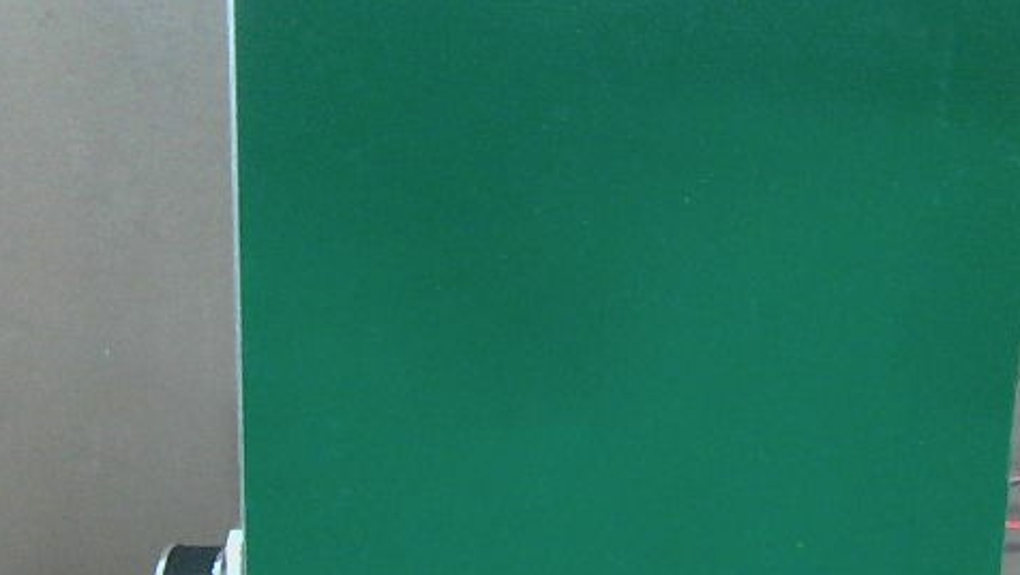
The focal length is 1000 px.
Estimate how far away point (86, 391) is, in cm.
25.5
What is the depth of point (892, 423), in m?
0.193
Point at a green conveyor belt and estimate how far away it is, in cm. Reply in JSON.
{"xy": [635, 196], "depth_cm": 18.4}
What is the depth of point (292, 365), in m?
0.184
